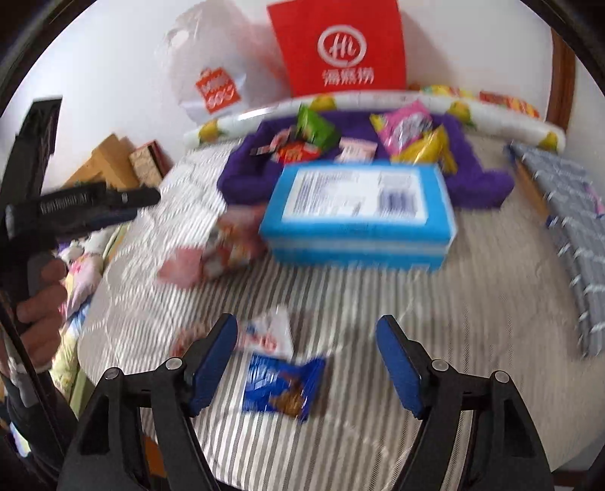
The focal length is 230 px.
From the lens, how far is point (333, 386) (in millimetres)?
158

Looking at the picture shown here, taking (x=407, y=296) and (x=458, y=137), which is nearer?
(x=407, y=296)

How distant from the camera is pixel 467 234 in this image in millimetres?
205

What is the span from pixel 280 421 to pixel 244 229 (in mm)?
173

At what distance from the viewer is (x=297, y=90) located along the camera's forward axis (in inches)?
14.92

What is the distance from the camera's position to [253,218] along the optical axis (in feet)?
0.708

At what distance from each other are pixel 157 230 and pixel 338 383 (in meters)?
0.346

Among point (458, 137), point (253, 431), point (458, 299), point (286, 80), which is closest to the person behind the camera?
point (253, 431)

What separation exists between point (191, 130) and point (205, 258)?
396 millimetres

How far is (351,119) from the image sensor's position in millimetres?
345

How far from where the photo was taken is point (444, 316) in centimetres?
16.7

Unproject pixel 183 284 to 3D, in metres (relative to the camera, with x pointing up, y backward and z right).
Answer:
(-0.030, -0.224, -0.132)

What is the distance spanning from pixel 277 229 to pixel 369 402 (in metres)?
0.155

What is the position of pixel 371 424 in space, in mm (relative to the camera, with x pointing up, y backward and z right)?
(-124, -134, 47)

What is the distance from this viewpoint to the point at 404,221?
0.524 ft

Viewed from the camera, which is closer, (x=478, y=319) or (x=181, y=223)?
(x=478, y=319)

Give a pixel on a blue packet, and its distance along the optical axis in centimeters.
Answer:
(282, 389), 15.4 centimeters

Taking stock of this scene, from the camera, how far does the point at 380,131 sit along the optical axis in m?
0.304
